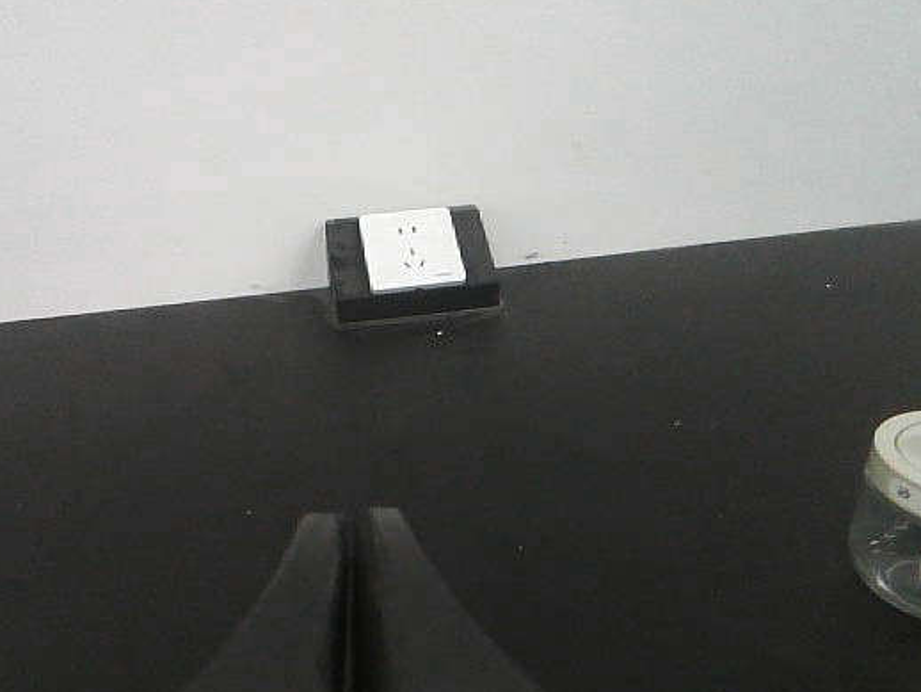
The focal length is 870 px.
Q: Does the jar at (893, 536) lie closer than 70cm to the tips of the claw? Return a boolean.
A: True
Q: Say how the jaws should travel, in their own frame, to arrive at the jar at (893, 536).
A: Right 26.0cm; down 16.1cm; forward 24.4cm
